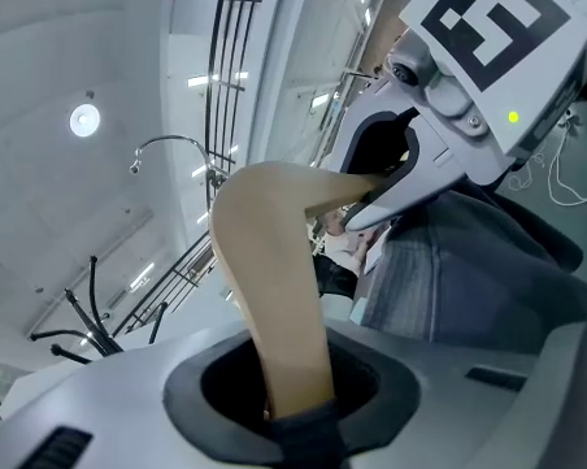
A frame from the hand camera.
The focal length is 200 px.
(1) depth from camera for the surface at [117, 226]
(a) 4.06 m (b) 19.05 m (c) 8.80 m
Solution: (a) 4.06 m
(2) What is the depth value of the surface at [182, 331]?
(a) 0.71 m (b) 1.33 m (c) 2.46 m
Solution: (c) 2.46 m
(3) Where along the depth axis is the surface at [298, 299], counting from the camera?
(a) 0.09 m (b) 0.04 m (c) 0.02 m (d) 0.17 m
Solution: (a) 0.09 m
